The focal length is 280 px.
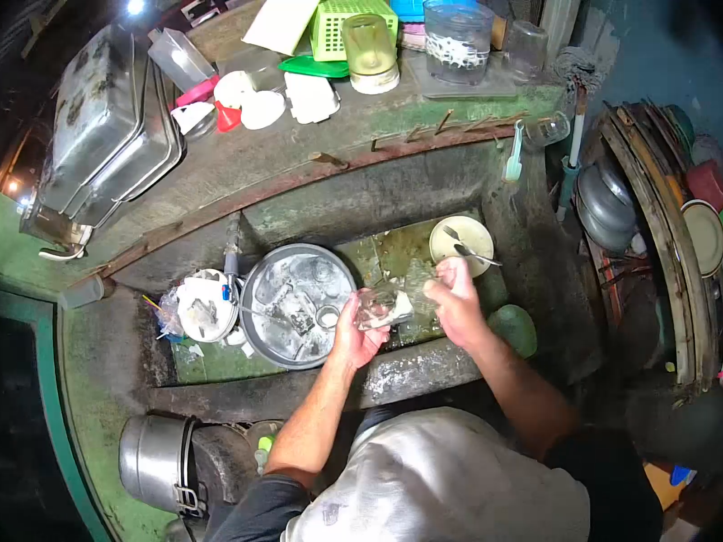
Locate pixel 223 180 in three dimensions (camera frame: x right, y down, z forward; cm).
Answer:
(-28.4, -18.8, 50.6)

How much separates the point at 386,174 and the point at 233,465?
2.765 feet

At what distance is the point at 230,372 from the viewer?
92.2cm

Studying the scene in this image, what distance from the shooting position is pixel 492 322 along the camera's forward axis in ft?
2.082

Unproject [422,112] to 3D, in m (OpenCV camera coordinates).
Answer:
(0.114, -0.297, 0.452)

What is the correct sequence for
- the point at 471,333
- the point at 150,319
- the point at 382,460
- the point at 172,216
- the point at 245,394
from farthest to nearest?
1. the point at 150,319
2. the point at 245,394
3. the point at 172,216
4. the point at 471,333
5. the point at 382,460

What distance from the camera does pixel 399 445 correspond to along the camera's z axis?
0.321m

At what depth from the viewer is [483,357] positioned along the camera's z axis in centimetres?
36.3

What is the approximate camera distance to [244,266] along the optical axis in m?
0.839

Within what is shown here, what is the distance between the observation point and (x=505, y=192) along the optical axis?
0.654 metres

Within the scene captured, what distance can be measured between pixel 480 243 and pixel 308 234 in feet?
1.836

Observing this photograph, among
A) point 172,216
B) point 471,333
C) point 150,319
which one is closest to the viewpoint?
point 471,333

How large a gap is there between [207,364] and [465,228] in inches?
43.18

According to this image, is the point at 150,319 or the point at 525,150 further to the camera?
the point at 150,319

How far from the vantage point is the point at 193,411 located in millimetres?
708

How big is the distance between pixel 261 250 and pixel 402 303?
22.67 inches

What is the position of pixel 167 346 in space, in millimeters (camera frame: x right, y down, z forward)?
(-810, 315, 931)

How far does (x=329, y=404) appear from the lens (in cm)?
42.0

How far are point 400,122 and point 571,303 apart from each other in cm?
56.8

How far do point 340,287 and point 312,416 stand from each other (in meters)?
0.463

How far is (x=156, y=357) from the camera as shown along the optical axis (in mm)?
842

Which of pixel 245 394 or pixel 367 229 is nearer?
pixel 245 394

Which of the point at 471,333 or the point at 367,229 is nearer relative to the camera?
the point at 471,333
